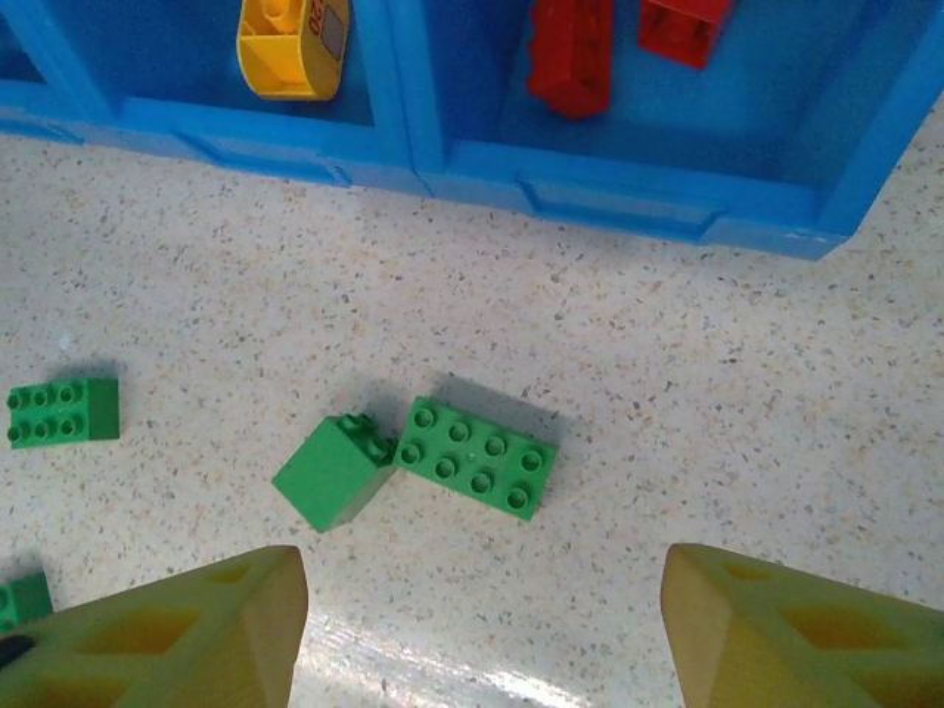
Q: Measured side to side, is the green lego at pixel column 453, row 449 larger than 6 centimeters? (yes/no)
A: No
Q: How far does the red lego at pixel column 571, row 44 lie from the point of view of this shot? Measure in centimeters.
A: 23
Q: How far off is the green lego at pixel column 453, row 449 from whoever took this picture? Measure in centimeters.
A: 24
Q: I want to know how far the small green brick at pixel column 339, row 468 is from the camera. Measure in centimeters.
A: 24
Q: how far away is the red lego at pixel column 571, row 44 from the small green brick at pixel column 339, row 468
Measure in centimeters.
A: 20
